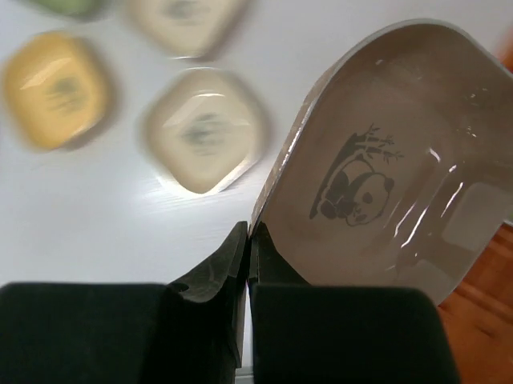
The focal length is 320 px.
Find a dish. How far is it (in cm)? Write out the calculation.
Location: (203, 130)
Opposite edges: (167, 170), (245, 92)
Span in pixels = sqrt((245 - 167)^2 + (170 - 92)^2) = 110 px
Physical span: about 15.4 cm
Depth = focal length * physical span / span in pixels = 320 * 15.4 / 110 = 44.8 cm
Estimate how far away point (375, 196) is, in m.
0.199
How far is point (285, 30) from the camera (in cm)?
41.1
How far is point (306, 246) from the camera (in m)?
0.190
